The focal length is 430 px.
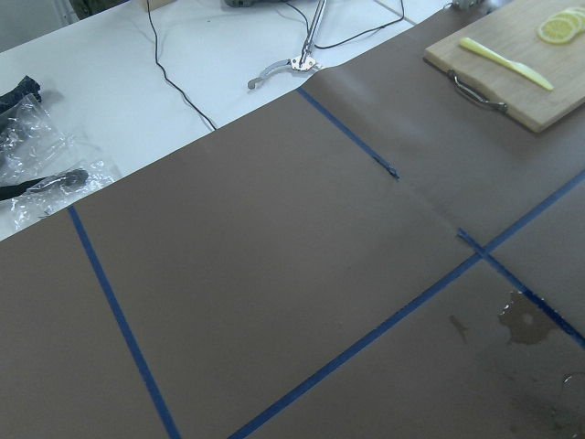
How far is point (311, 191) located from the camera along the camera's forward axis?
0.593m

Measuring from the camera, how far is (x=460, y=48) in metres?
0.717

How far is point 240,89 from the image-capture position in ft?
2.914

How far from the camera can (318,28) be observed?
0.986 m

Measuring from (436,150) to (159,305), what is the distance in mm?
436

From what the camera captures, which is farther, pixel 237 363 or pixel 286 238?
pixel 286 238

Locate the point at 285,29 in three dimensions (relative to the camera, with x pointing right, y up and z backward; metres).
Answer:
(-0.017, 0.449, -0.994)

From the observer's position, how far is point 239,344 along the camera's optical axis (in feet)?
1.571

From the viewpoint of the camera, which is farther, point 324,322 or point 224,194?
point 224,194

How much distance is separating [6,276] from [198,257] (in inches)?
9.90

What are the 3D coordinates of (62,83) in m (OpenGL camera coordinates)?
(-0.512, 0.308, -0.944)

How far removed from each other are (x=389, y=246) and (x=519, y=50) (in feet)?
1.442

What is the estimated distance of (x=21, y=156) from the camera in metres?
0.775

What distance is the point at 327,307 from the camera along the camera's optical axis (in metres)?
0.496

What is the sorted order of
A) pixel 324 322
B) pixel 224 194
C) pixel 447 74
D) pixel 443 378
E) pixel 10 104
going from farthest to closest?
pixel 10 104 → pixel 447 74 → pixel 224 194 → pixel 324 322 → pixel 443 378

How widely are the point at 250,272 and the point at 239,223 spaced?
7.6cm

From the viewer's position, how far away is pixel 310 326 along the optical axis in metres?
0.485

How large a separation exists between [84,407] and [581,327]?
543 millimetres

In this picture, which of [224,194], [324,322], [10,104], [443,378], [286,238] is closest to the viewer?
[443,378]

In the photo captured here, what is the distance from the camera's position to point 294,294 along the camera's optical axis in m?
0.508

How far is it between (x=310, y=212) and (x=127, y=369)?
29.0cm

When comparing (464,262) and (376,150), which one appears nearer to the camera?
(464,262)

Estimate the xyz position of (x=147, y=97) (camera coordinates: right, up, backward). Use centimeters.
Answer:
(-30.5, 26.2, -89.4)
